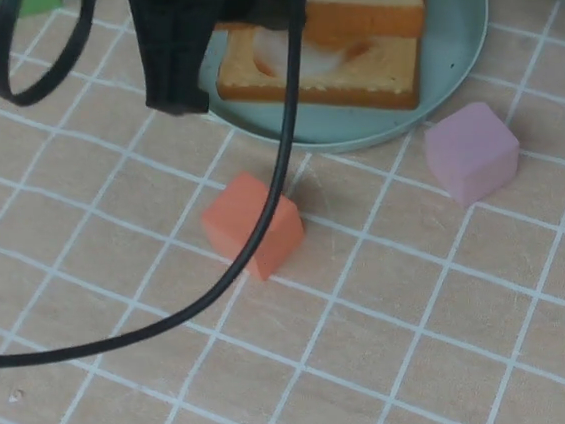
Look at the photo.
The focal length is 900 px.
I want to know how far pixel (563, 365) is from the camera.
Around 42.8 centimetres.

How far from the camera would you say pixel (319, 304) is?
About 46.7 centimetres from the camera.

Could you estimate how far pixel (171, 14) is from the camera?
Close to 39.3 centimetres.

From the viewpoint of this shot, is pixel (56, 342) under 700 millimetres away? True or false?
True

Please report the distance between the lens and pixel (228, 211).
46.2 centimetres, roughly.

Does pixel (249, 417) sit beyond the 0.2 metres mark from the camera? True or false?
True

